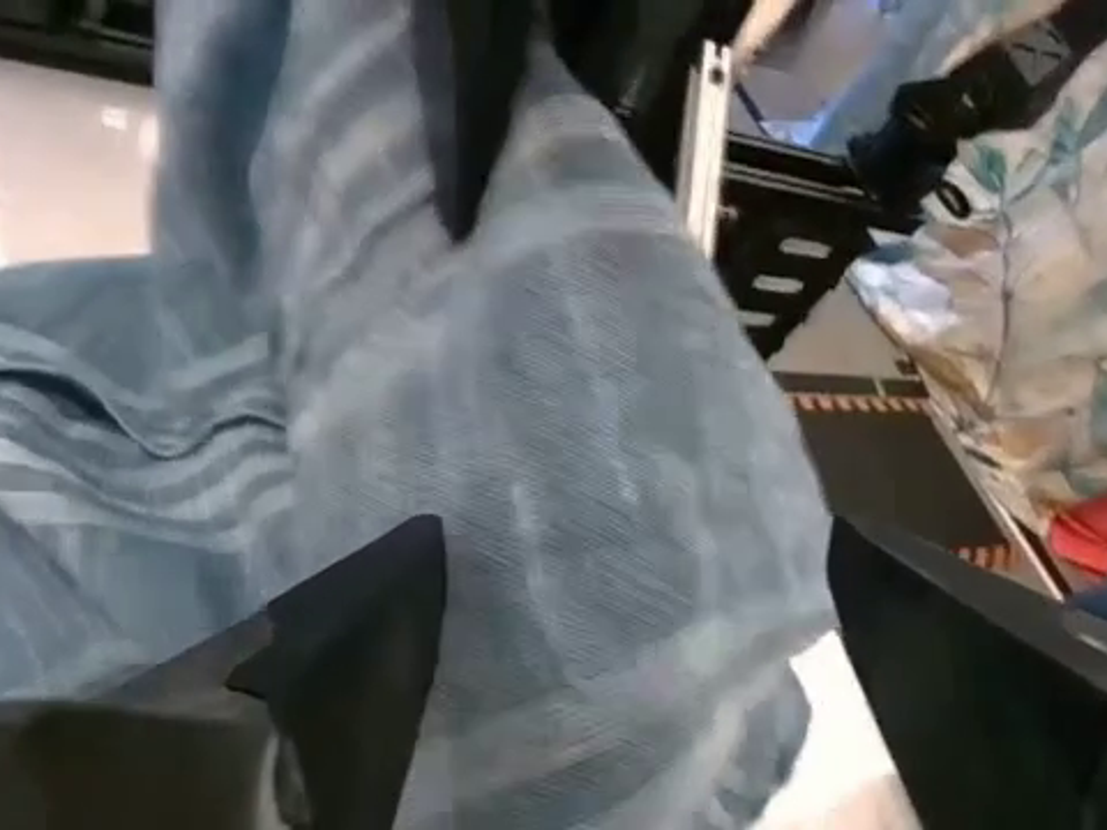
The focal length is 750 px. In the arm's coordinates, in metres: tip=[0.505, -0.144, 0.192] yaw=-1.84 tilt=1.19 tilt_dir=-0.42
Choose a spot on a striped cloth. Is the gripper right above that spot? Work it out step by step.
Striped cloth: pixel (134, 429)
Going straight down, the gripper lands at: (611, 589)
Error right in the image ~ -0.120 m
Error up in the image ~ 0.123 m
Image right, in the arm's axes = (cos(yaw), sin(yaw)) = (cos(-1.84), sin(-1.84)) = (-0.266, -0.964)
Image up, in the arm's axes = (-sin(yaw), cos(yaw)) = (0.964, -0.266)
Move = error right * image right + error up * image up = -0.120 * (-0.266, -0.964) + 0.123 * (0.964, -0.266) = (0.150, 0.083) m
New position = tip + move = (0.505, -0.144) + (0.150, 0.083) = (0.655, -0.061) m
Length of the move = sqrt(0.150**2 + 0.083**2) = 0.171 m
Lined up (within 0.02 m)? 0.171 >= 0.02, so no
